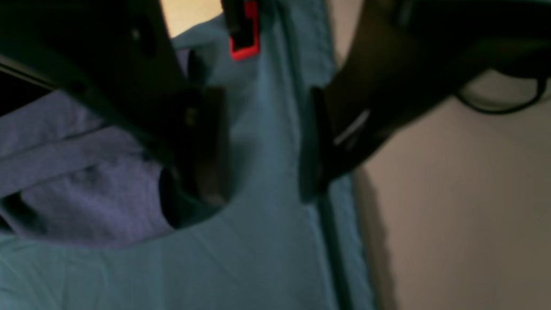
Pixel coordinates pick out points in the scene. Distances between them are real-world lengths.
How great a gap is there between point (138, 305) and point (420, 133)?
27.1 cm

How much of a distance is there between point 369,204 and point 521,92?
0.112 metres

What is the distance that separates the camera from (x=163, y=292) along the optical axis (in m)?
0.244

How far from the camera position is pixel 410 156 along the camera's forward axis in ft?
0.656

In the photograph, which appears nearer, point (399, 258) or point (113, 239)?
point (399, 258)

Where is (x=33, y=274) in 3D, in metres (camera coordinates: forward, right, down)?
(0.306, -0.268, 0.133)

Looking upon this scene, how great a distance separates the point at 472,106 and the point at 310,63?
4.62 inches

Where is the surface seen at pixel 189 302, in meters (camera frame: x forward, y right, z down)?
(0.233, -0.073, 0.124)

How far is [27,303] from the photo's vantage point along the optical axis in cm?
29.9

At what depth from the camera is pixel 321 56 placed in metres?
0.240

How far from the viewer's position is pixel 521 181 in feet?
0.580

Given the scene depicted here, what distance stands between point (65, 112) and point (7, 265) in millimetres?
193

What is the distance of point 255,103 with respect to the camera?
252 millimetres

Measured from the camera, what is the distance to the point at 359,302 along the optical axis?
0.190m

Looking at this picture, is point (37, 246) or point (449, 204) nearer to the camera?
point (449, 204)

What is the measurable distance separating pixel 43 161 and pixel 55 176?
0.064ft

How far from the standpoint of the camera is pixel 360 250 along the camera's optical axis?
0.196 m

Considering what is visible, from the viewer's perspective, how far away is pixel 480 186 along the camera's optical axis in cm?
18.3

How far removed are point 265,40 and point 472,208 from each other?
0.204 m

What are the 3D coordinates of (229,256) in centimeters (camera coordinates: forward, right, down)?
(23.0, -3.9, 8.6)

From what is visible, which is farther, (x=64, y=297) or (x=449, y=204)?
(x=64, y=297)
